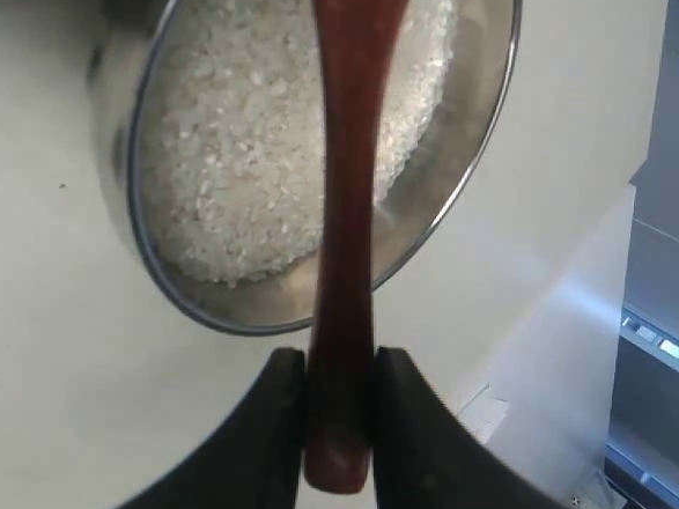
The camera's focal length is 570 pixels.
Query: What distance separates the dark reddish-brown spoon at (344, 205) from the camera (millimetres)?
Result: 97 mm or so.
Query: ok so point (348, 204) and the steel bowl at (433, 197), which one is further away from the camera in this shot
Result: That's the steel bowl at (433, 197).
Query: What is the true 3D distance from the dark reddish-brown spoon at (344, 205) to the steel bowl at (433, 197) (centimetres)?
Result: Around 12.2 cm.
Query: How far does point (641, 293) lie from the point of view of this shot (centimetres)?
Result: It's about 176.5 cm away.
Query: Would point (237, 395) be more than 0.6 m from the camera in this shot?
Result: nope
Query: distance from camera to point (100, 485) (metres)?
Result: Around 0.262 m.
